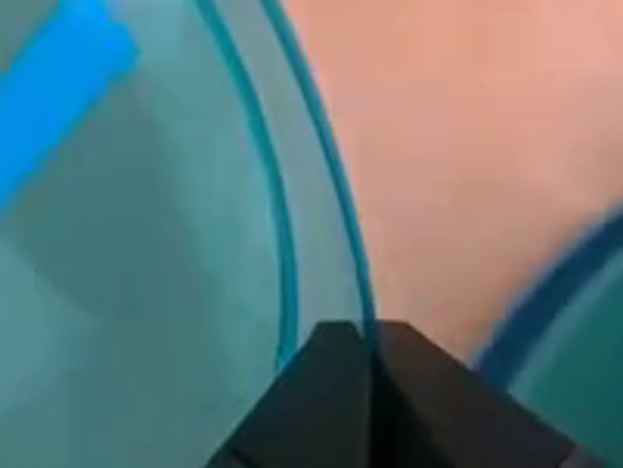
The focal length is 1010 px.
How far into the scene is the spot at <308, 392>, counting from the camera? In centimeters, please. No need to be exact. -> 9 cm.
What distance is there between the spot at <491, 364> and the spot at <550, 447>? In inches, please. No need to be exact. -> 7 in.
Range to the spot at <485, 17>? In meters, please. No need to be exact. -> 0.27 m.
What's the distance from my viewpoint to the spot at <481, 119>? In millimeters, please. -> 272 mm.
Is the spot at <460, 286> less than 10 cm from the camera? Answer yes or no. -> No.
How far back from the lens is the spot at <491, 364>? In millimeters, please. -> 249 mm.
